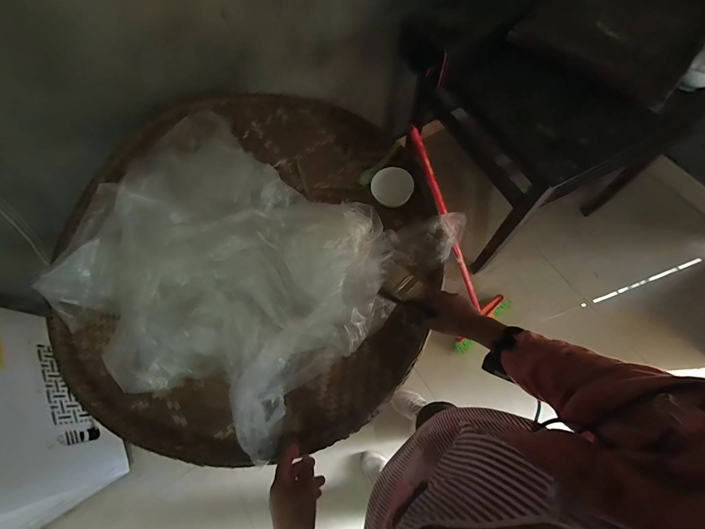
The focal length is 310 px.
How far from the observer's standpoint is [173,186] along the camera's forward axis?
2.793 ft

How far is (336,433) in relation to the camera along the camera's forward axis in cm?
64.0

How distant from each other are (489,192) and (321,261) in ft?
4.37

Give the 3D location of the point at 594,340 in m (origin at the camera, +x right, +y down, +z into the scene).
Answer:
(1.408, 0.439, 1.811)

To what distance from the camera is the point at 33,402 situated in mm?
972

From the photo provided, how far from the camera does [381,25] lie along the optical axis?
1136 millimetres

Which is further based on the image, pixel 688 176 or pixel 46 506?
pixel 688 176

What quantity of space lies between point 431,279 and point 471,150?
0.69 meters

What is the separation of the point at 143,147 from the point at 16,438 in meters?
0.90

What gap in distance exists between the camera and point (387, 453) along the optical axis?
1236 millimetres

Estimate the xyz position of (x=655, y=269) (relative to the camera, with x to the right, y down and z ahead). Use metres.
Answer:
(1.855, 0.030, 1.907)

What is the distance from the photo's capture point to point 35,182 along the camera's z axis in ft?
2.60

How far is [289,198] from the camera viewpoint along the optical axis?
0.91 m

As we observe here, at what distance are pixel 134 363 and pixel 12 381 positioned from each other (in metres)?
0.64

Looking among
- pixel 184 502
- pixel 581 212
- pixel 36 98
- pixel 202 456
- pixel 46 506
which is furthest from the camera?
pixel 581 212

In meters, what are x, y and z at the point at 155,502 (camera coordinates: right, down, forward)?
(-0.737, 0.888, 1.169)

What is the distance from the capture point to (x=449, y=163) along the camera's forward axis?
171.5cm

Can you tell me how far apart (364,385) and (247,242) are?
42.4 cm

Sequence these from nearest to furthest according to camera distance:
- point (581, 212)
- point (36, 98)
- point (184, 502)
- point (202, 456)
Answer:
point (202, 456) → point (36, 98) → point (184, 502) → point (581, 212)

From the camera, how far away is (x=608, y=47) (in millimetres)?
991

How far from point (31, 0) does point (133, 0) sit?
0.18 meters

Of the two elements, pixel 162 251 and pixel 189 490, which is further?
pixel 189 490
